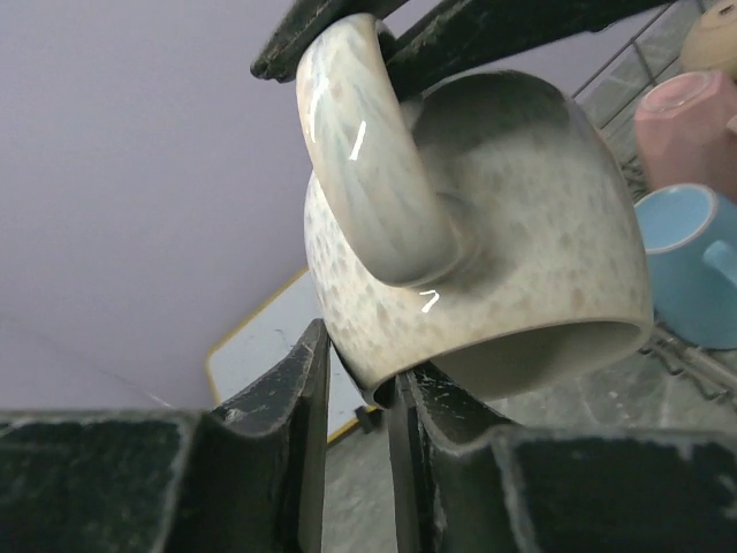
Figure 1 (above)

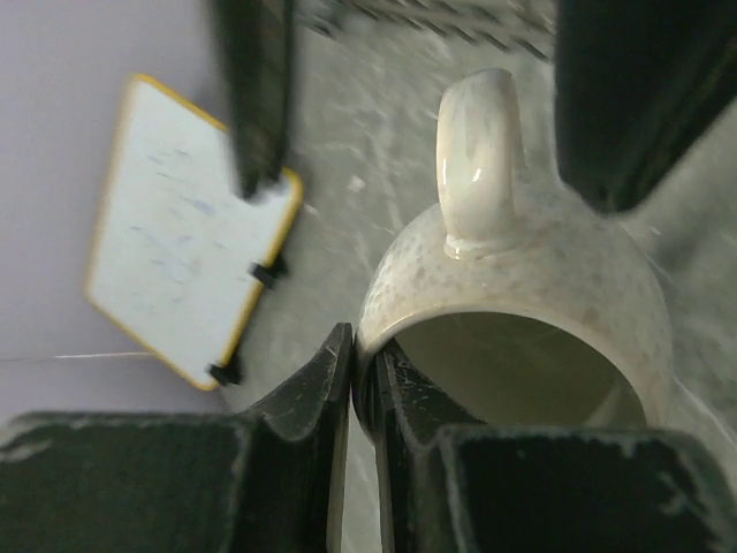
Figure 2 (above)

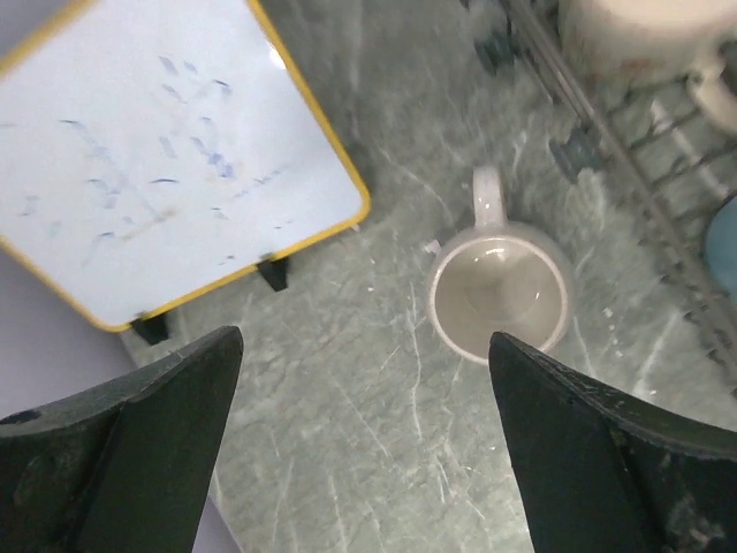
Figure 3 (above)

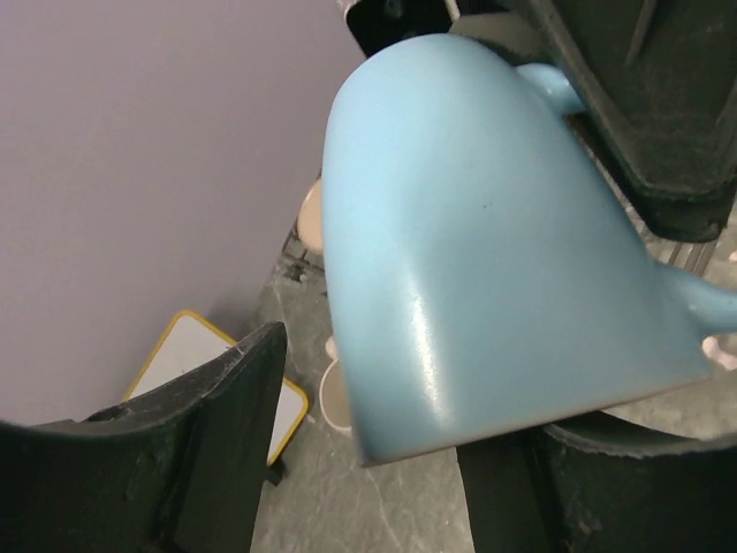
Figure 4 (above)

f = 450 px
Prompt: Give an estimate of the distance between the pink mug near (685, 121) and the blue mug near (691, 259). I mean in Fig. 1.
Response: 13.1 centimetres.

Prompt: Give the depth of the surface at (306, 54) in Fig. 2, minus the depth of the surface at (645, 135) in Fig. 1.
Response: 9.9 centimetres.

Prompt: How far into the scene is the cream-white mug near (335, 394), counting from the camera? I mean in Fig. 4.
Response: 47.4 centimetres.

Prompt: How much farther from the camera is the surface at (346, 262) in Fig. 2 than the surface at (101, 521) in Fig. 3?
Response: 32.1 centimetres.

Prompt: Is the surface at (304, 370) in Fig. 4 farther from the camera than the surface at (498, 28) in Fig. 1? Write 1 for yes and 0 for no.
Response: 1

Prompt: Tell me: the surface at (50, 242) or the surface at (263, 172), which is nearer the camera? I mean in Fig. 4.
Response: The surface at (50, 242).

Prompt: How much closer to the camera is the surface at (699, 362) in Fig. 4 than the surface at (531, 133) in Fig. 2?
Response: 17.4 centimetres.

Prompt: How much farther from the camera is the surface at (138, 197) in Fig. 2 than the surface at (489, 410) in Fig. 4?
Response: 40.6 centimetres.

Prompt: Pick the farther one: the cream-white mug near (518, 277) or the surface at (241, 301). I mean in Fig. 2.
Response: The surface at (241, 301).

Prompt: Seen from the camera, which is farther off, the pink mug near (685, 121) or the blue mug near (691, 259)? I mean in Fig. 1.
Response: The pink mug.

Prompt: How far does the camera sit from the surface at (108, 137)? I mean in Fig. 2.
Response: 50.3 centimetres.

